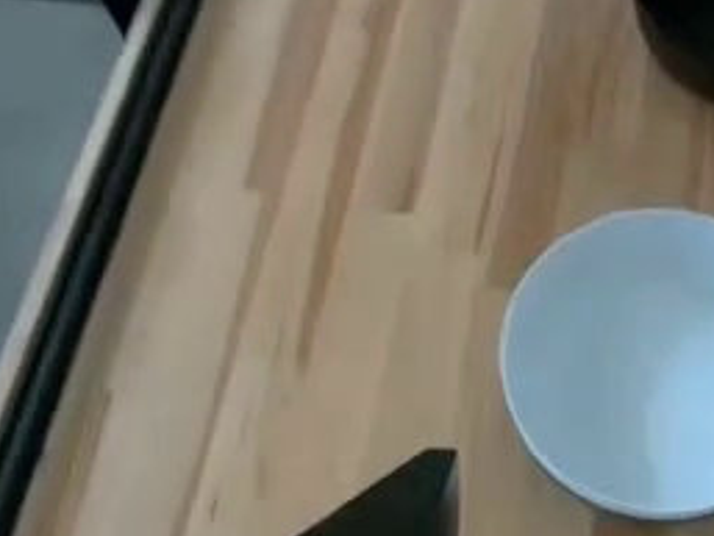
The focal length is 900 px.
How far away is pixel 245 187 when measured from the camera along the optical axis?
614mm

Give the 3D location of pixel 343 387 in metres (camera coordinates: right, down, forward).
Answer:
(-0.006, 0.070, 0.536)

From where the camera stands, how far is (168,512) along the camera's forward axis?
522 millimetres

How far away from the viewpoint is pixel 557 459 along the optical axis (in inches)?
17.54

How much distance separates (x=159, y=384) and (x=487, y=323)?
0.640ft

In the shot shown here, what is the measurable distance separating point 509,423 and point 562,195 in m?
0.154

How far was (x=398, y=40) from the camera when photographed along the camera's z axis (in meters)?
0.649

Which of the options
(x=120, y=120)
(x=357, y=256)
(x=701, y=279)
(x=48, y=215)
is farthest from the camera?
(x=48, y=215)

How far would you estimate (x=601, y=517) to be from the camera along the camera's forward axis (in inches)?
18.46

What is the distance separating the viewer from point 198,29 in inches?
26.91

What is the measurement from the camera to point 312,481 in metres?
0.513

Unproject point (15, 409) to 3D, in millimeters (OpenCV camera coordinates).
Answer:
(-188, 82, 554)

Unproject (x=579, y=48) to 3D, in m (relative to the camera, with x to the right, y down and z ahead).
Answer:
(0.154, -0.153, 0.620)

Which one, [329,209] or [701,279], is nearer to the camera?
[701,279]

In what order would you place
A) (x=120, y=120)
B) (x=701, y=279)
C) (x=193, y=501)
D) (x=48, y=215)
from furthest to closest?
(x=48, y=215) > (x=120, y=120) > (x=193, y=501) > (x=701, y=279)

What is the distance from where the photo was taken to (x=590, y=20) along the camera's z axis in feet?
2.062

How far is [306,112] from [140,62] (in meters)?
0.118

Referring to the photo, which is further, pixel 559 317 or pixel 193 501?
pixel 193 501

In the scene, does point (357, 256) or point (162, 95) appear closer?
point (357, 256)

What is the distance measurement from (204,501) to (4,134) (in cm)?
143.9

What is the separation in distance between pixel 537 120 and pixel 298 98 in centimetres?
16.2

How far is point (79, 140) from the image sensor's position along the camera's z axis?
1.770 meters

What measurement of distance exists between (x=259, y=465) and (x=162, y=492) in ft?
0.180
